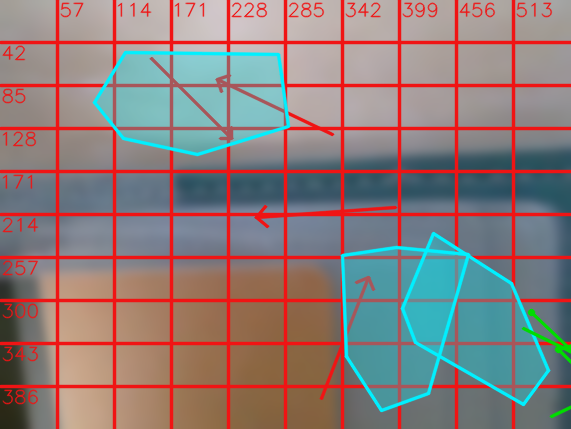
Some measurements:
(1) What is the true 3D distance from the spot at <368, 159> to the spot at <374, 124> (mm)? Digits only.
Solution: 4
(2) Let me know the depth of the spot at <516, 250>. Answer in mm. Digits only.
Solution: 81
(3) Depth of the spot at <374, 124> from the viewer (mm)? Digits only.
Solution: 87
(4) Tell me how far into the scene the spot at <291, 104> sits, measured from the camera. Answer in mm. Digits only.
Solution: 90
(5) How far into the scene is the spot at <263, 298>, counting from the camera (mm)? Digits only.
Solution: 88
